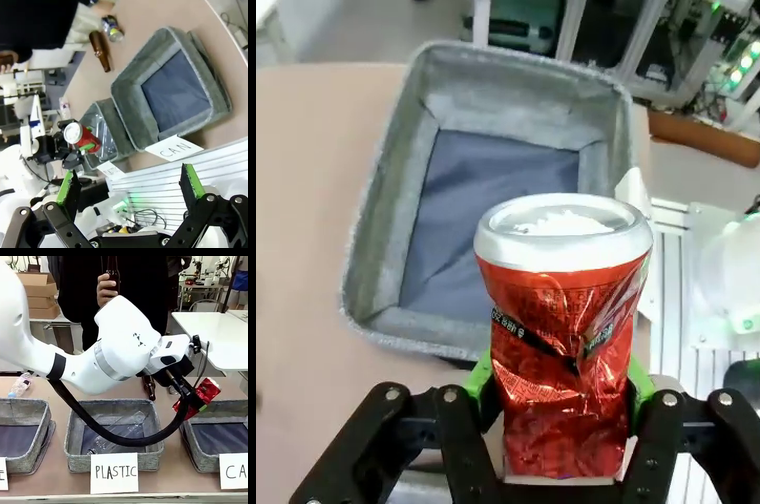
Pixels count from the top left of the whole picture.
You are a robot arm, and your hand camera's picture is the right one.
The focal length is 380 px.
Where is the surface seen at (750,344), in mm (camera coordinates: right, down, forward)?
(370, 143, 490)

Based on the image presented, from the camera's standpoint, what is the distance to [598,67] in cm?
145.5

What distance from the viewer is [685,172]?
1487mm

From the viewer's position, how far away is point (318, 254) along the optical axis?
0.363m

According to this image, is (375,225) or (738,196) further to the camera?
(738,196)

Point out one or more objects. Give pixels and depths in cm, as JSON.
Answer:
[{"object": "crushed shiny red drink can", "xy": [565, 314], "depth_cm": 9.6}]

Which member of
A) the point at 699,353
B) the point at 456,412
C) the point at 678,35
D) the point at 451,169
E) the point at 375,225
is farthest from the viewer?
the point at 678,35

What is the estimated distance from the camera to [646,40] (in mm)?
1157

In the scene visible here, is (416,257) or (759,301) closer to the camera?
(416,257)

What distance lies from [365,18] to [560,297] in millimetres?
2102

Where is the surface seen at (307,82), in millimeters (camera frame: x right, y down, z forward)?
(-282, -234, 442)

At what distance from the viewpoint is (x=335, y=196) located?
0.386m

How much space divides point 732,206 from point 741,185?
15.1 cm

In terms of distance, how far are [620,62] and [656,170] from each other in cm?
47.4

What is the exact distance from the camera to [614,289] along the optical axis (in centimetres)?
9.6

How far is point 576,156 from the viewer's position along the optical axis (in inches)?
16.37

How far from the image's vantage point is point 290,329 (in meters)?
0.334

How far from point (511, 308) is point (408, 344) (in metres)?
0.164
